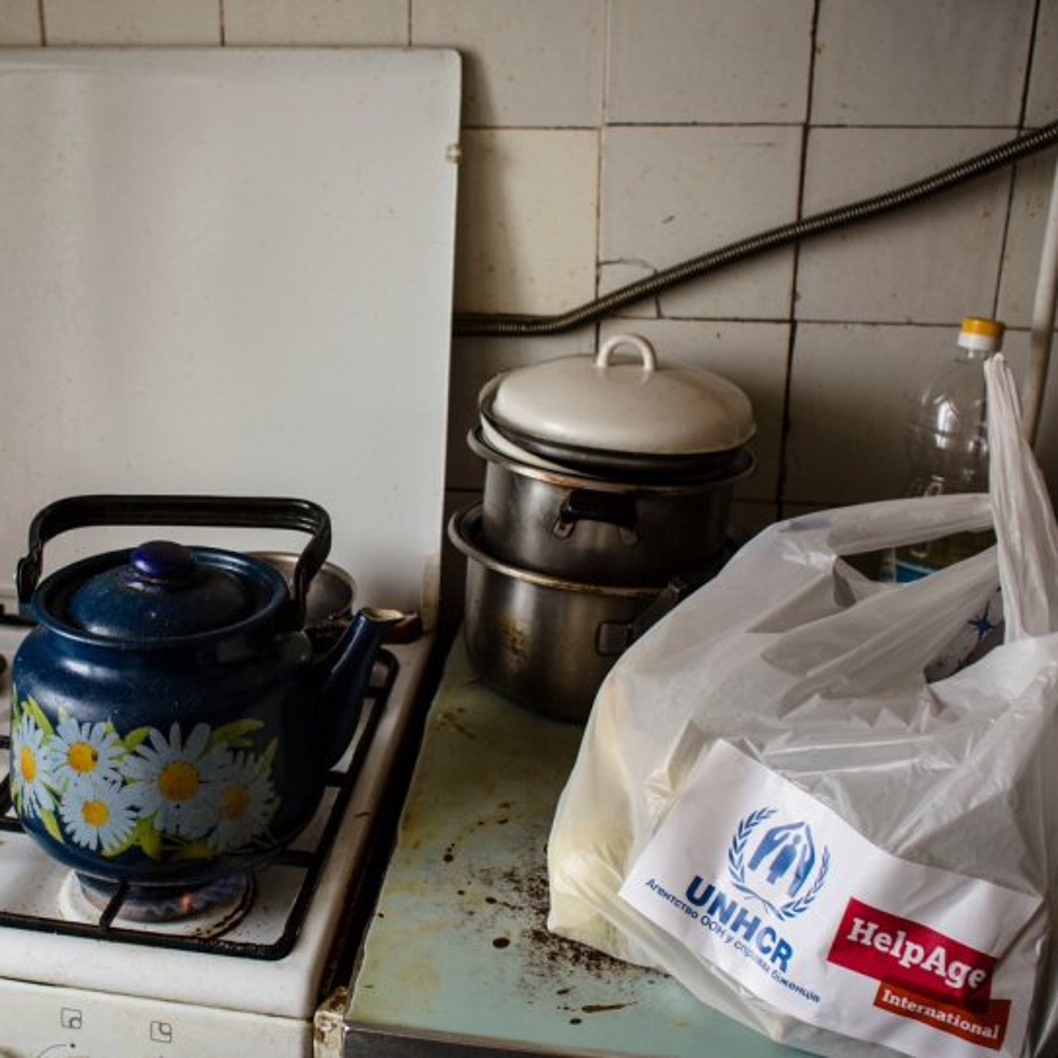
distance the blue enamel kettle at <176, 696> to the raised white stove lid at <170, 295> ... 1.9 feet
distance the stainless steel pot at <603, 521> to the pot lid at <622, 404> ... 0.3 feet
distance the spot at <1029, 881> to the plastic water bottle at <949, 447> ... 1.8 feet
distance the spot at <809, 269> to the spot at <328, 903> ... 2.3 feet
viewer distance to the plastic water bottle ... 4.9 feet
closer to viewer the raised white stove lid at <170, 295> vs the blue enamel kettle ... the blue enamel kettle
